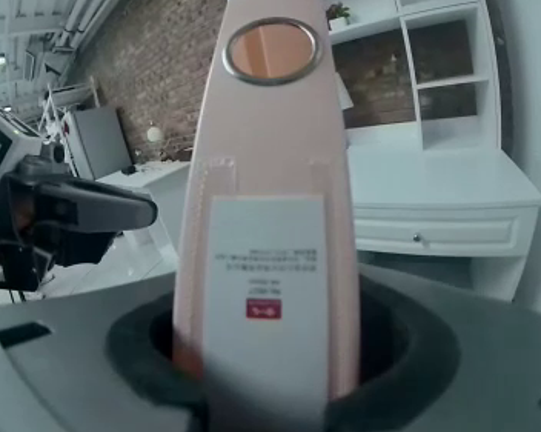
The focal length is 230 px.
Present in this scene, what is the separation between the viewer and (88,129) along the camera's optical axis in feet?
6.72

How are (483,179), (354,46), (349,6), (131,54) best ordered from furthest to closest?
(131,54), (354,46), (349,6), (483,179)

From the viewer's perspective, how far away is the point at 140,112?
207.2cm

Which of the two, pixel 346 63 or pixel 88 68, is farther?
pixel 88 68

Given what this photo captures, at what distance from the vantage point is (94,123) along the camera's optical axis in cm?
208.8

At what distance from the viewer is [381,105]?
96.9 cm

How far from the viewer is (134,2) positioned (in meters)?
1.39

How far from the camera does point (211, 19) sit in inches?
45.60

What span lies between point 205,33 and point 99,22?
6.277 feet

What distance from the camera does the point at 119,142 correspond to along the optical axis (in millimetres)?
2366

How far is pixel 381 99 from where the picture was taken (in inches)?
37.43

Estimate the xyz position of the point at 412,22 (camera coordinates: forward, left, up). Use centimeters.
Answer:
(54.3, -51.4, 65.3)

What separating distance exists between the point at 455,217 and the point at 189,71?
1827 mm

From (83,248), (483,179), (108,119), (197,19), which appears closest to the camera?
(83,248)

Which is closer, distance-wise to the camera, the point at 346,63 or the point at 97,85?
the point at 346,63

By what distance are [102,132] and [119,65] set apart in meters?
0.78

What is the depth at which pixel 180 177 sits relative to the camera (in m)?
1.67

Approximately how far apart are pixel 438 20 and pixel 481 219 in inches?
29.66

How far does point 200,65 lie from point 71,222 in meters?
1.67

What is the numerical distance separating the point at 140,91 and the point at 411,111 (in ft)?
7.67

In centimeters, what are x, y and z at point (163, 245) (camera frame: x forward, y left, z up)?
(180.8, 83.7, -25.6)

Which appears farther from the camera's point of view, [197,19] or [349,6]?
[197,19]

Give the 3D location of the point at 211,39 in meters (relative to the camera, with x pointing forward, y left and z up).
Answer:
(1.242, 0.426, 1.165)
